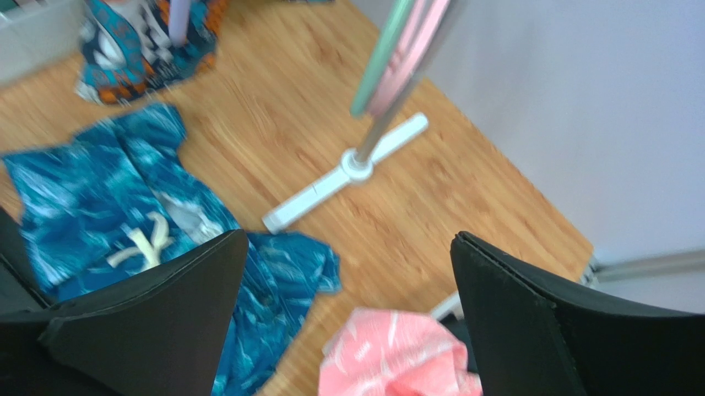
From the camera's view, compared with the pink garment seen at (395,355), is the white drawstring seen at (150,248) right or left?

left

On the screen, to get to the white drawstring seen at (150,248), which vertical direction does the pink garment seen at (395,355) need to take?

up

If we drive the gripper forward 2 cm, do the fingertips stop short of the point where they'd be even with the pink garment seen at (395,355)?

yes

